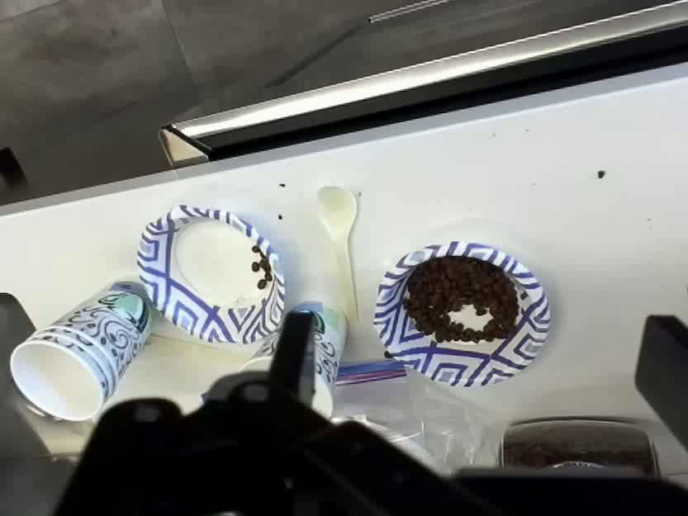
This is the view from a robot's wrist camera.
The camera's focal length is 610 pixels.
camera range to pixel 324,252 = 56.2 centimeters
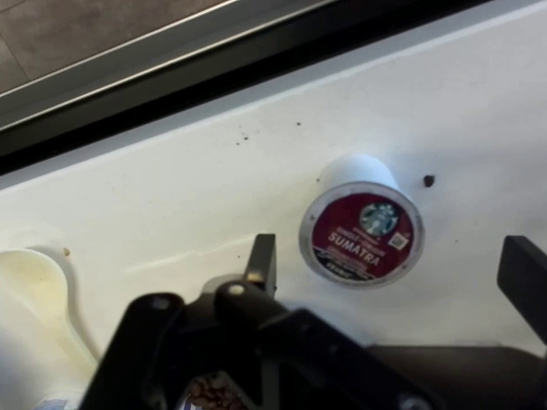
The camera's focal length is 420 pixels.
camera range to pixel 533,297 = 12.9 centimeters
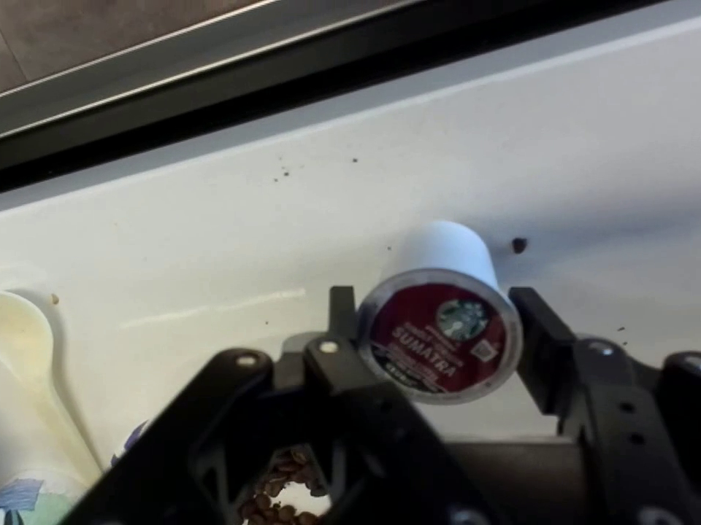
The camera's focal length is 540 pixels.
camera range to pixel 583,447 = 9.5 centimeters
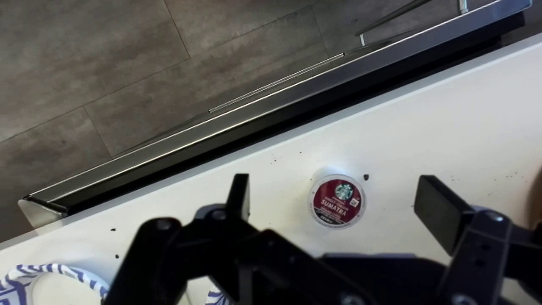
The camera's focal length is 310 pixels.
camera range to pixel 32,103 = 121.8 centimeters
